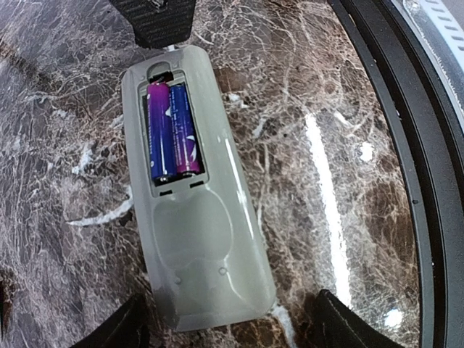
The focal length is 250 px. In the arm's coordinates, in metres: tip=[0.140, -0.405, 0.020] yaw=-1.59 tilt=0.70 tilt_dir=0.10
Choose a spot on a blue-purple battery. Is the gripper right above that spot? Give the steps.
Blue-purple battery: at (163, 170)
Where the gripper would land: (231, 306)
Offset right in the image ≈ -0.024 m
Offset up in the image ≈ 0.055 m
Image right, in the arm's axes = (cos(yaw), sin(yaw)) = (cos(-1.59), sin(-1.59)) = (-0.019, -1.000)
Image up, in the arm's axes = (-sin(yaw), cos(yaw)) = (1.000, -0.019)
Move = offset right * image right + offset up * image up = -0.024 * (-0.019, -1.000) + 0.055 * (1.000, -0.019) = (0.055, 0.023) m
New position = tip + move = (0.140, -0.405) + (0.055, 0.023) = (0.195, -0.382) m
Distance to move = sqrt(0.055^2 + 0.023^2) = 0.060 m
Lined up (within 0.02 m)? 0.060 >= 0.02, so no
